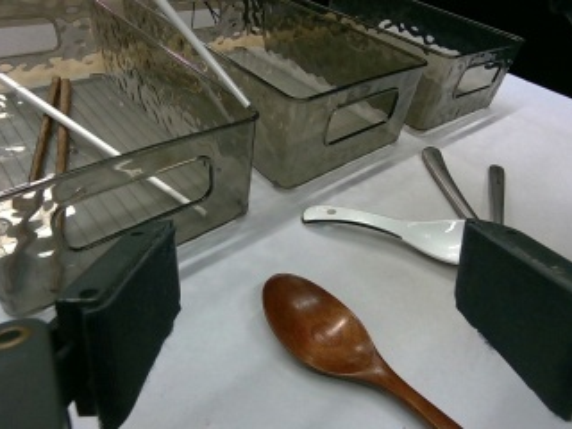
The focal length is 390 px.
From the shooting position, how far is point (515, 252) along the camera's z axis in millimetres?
78

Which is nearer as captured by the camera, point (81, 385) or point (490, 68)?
point (81, 385)

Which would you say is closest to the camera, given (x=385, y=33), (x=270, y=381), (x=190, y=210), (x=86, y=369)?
(x=86, y=369)

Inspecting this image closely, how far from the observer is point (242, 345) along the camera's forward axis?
0.199 meters

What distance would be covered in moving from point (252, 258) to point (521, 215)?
22.2 centimetres

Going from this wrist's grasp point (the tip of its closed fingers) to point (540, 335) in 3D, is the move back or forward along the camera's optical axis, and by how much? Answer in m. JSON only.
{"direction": "back", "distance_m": 0.042}

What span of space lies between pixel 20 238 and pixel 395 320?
0.635 ft

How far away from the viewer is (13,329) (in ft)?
0.202

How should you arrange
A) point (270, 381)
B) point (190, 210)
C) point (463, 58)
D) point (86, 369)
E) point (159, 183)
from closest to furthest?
point (86, 369) < point (270, 381) < point (190, 210) < point (159, 183) < point (463, 58)

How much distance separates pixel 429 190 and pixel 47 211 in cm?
27.0

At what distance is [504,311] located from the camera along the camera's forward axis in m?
0.081

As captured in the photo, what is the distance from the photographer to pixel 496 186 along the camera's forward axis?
328 mm

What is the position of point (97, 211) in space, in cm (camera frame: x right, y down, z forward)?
(-12.4, -0.2, 25.4)

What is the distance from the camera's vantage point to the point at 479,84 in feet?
1.322

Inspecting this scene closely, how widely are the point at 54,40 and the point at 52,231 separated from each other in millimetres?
271

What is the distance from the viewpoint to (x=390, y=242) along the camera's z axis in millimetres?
270

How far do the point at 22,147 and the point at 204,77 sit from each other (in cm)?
16.1

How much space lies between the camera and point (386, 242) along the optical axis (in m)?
0.269

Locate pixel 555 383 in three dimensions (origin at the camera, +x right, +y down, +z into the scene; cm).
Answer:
(4.8, 3.0, 6.9)

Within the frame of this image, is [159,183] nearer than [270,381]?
No

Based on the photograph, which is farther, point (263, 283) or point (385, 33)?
point (385, 33)

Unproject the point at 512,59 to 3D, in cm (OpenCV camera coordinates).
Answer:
(24.6, -16.8, 41.8)

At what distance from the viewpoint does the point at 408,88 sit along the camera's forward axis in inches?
12.70

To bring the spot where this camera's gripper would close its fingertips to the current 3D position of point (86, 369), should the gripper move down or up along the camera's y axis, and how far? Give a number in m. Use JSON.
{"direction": "down", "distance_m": 0.018}

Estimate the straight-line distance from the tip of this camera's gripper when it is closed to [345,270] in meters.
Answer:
0.138

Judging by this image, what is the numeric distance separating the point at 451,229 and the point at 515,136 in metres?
0.218

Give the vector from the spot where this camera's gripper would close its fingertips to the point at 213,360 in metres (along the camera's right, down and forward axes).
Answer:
(-0.046, 0.065, 0.079)
